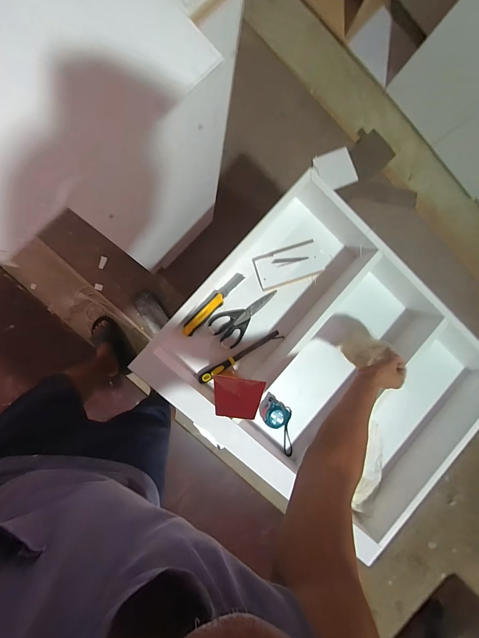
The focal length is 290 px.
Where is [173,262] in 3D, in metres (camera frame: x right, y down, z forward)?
(-0.273, -0.232, 1.189)

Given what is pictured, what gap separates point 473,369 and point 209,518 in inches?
48.91

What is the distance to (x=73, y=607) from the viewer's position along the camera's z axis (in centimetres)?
18.0

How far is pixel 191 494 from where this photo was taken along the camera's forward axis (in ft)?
4.432

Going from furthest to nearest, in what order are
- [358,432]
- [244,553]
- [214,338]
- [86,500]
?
[244,553] > [214,338] > [358,432] > [86,500]

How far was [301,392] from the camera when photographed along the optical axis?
0.826 m

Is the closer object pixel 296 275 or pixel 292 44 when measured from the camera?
pixel 296 275

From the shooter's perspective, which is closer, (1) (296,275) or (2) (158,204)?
(2) (158,204)

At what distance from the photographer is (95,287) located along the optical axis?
115.9cm

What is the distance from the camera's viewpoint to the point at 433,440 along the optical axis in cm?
103.4

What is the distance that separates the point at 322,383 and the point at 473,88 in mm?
1400

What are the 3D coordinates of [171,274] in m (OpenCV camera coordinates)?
(-0.284, -0.185, 1.194)

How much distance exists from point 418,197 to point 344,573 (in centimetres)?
155.2

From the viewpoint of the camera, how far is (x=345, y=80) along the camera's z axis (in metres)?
1.369

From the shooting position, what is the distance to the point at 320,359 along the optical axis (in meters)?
0.806

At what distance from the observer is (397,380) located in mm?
638

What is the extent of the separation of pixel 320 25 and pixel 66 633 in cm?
202.3

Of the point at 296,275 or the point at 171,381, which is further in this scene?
the point at 296,275

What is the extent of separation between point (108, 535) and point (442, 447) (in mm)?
1142

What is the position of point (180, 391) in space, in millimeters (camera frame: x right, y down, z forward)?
(-138, 171, 677)

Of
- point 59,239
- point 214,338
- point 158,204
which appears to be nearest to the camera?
point 158,204

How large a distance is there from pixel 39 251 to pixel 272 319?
1.002 metres

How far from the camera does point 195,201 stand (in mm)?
841
